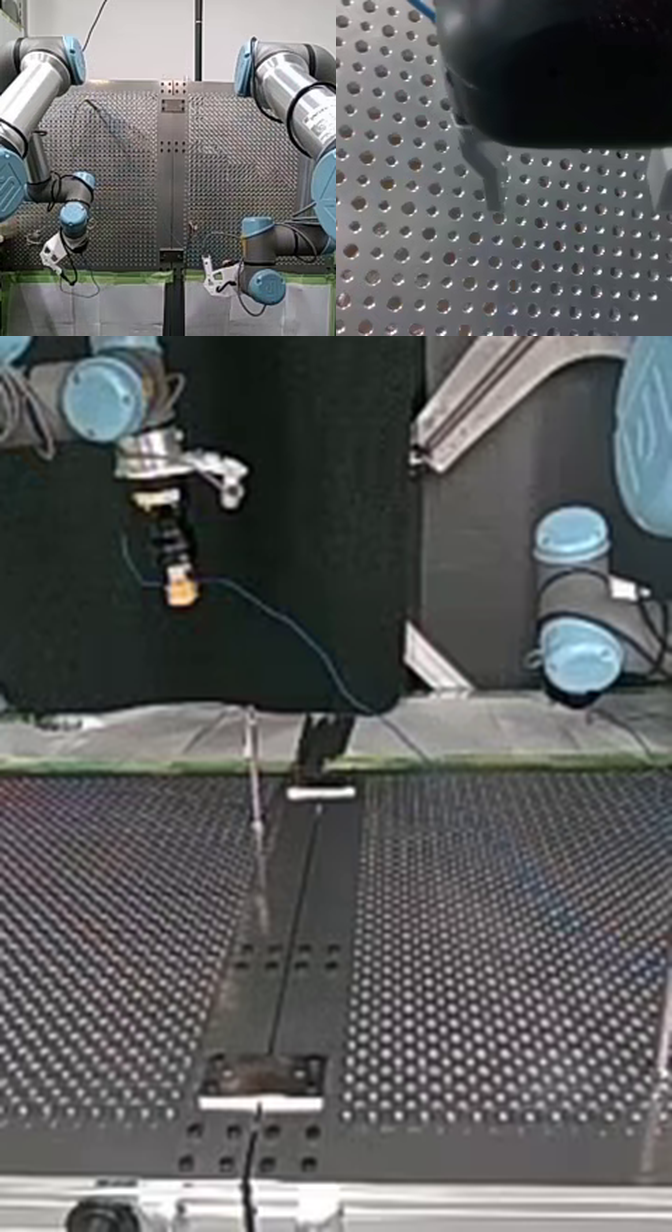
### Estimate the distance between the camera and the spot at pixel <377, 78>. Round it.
Around 0.28 metres.

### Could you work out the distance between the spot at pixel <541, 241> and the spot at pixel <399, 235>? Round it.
Estimated: 0.09 metres.

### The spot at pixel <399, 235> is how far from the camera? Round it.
It's about 0.27 metres away.

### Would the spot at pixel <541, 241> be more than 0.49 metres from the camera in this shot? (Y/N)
N

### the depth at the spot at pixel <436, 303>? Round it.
0.26 metres from the camera.

